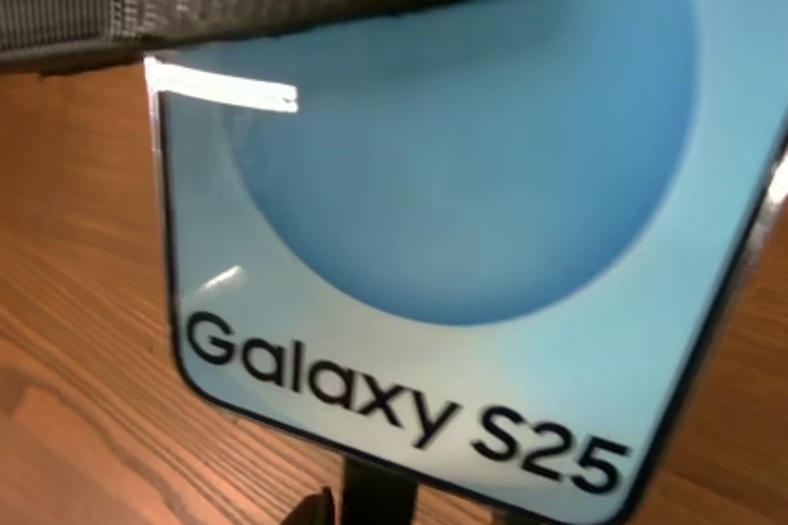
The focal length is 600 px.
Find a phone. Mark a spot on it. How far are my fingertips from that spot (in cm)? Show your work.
Where the fingertips would meet: at (411, 523), depth ≈ 9.5 cm
Phone: at (477, 179), depth ≈ 6.5 cm
Forward = object depth − fingertip depth = 6.5 − 9.5 = -3.0 cm
Right of the fingertips ≈ 0.7 cm
Down from the fingertips ≈ -4.8 cm
Distance = √(forward² + right² + down²) = √((-3.0)² + 0.7² + (-4.8)²) = 5.7 cm
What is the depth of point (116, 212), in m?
0.496
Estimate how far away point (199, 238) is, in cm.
7.9
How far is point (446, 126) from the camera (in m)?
0.063
